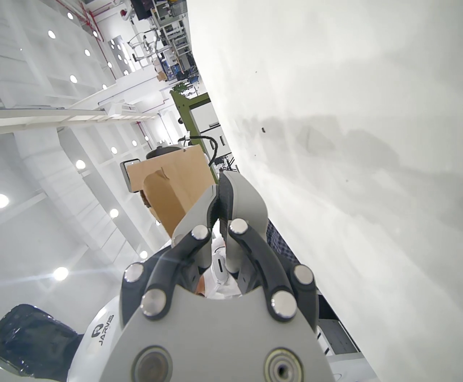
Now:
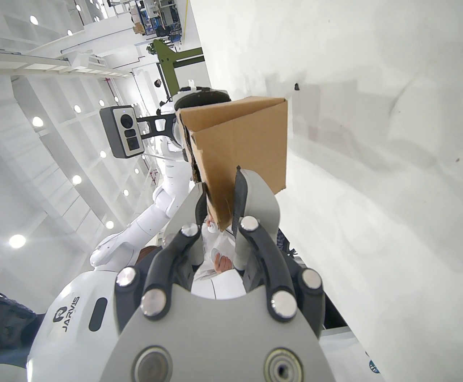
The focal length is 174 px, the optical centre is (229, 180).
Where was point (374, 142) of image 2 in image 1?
[310, 168]
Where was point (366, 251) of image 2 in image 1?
[338, 258]
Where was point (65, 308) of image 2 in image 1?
[101, 325]
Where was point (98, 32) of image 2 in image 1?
[128, 84]
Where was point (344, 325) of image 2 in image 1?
hidden
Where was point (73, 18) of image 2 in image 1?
[106, 74]
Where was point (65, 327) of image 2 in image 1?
[101, 342]
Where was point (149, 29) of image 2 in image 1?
[170, 76]
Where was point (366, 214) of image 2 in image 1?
[326, 226]
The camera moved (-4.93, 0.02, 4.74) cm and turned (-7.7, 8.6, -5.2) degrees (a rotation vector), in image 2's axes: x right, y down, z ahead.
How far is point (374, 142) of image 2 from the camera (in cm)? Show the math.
Match in image 1: (310, 168)
Lens distortion: too large to triangulate
Depth ≈ 11.5 cm
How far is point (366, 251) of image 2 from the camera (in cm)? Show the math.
Match in image 1: (338, 258)
Lens distortion: too large to triangulate
Depth ≈ 15.3 cm
